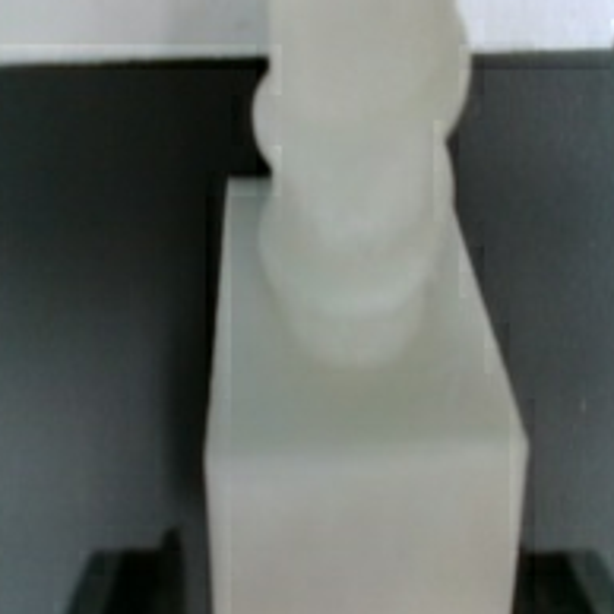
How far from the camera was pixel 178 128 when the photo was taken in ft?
0.263

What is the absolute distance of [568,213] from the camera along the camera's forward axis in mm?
87

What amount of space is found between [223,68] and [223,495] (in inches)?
1.55

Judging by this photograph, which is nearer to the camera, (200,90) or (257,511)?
(257,511)

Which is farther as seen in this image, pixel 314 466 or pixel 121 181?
pixel 121 181

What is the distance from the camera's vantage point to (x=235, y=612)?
0.062m

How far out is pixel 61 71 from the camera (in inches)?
3.06

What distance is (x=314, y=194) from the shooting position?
6.3cm

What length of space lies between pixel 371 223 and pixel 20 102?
56 millimetres

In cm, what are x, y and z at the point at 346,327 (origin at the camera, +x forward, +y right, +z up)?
(6.4, 0.5, -0.1)

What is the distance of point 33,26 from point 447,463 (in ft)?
0.226

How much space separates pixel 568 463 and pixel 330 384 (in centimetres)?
6.0

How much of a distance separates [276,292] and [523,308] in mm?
48

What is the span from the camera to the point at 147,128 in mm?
80

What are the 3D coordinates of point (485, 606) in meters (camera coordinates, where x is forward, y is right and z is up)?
(0.064, 0.023, -0.022)

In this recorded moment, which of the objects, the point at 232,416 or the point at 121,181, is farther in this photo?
the point at 121,181

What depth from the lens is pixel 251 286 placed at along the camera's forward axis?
73 millimetres

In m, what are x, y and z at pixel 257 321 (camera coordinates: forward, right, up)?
(0.069, -0.007, -0.001)

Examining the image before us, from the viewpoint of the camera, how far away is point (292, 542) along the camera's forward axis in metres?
0.060

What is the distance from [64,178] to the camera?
8.1cm

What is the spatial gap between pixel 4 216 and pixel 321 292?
54mm
